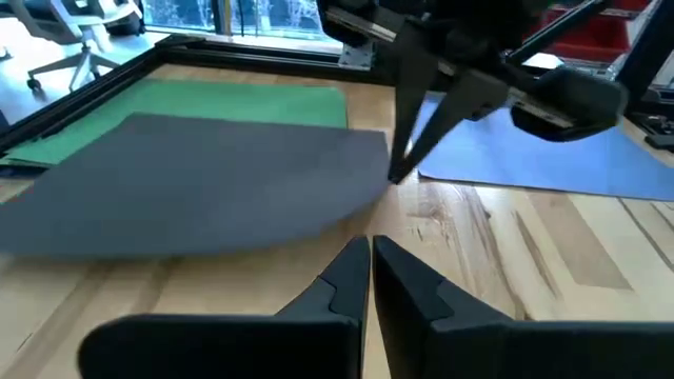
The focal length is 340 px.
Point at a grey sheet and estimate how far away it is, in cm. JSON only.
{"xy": [200, 184], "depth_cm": 30.7}
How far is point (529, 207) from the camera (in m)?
0.326
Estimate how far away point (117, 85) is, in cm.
44.8
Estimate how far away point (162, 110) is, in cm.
41.7
